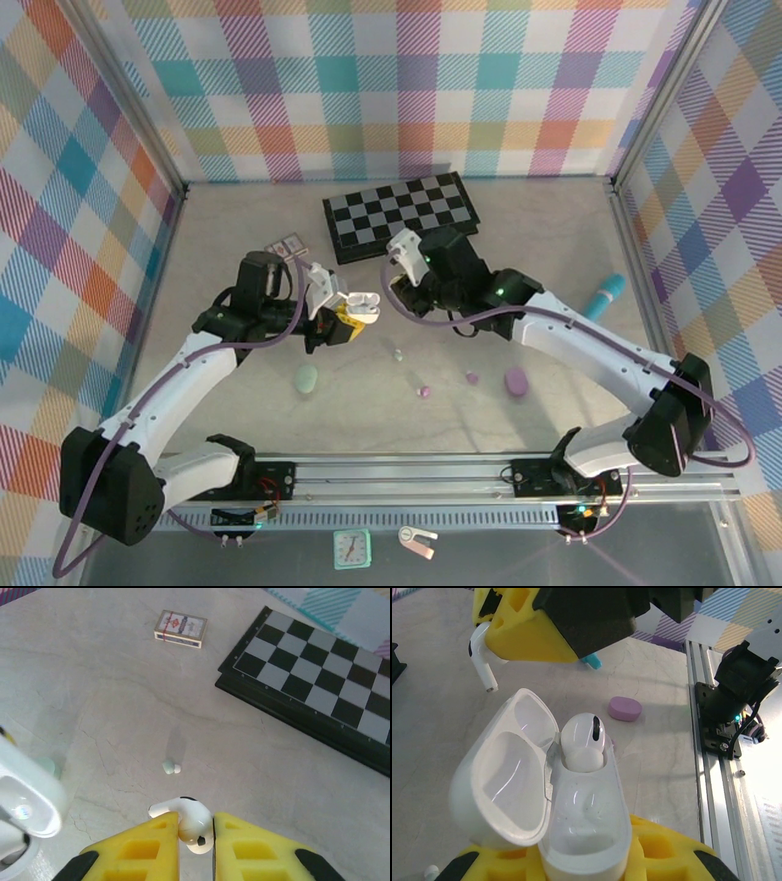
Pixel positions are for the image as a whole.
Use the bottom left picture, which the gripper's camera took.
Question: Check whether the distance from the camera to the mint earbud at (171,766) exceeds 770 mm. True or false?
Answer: False

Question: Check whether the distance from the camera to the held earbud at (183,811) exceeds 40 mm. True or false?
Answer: True

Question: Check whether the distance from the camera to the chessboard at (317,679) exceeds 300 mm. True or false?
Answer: True

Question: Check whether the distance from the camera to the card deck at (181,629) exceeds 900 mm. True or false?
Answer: False

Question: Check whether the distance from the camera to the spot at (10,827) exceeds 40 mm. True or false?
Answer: True

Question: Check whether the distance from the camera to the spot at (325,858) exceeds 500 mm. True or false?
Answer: False

